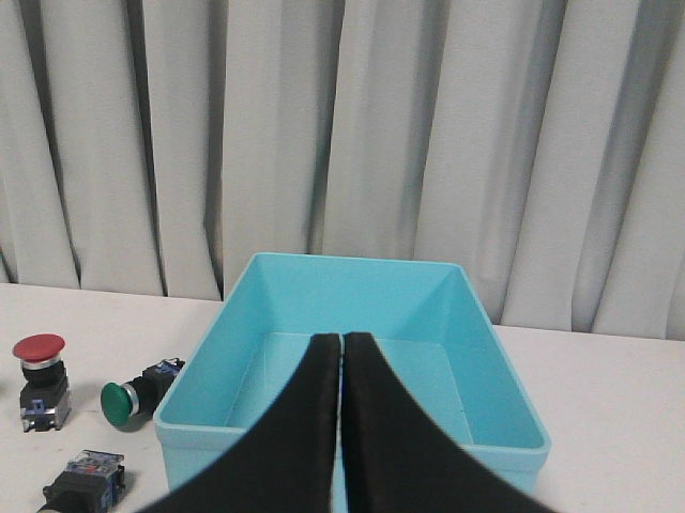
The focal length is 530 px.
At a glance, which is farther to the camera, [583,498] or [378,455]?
[583,498]

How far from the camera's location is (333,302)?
610 millimetres

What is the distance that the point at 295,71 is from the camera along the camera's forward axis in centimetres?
57.5

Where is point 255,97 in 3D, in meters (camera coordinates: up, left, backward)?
(0.162, 0.093, -0.583)

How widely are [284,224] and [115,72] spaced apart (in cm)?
25.5

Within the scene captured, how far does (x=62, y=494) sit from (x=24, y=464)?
0.09m

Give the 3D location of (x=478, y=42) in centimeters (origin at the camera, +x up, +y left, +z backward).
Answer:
(20.7, -14.3, -54.2)

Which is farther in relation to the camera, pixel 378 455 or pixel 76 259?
pixel 76 259

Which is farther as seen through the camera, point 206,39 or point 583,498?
point 206,39

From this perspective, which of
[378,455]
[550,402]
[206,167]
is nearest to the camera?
[378,455]

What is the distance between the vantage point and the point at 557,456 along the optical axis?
0.46 meters

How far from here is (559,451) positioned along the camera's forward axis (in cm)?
46.5

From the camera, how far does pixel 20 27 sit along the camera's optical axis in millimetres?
572

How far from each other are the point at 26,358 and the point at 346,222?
0.35 metres

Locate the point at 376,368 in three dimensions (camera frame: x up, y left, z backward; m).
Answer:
(-0.022, -0.007, -0.095)

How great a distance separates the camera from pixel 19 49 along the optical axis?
1.889 ft

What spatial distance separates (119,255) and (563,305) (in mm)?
572

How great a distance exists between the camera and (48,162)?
0.65 metres

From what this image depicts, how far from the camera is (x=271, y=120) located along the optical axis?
0.59 metres

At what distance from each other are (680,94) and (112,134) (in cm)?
62.1

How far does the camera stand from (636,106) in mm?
587

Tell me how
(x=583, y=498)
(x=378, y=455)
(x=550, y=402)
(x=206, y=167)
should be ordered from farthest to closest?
1. (x=206, y=167)
2. (x=550, y=402)
3. (x=583, y=498)
4. (x=378, y=455)

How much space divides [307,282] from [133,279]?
25.8cm
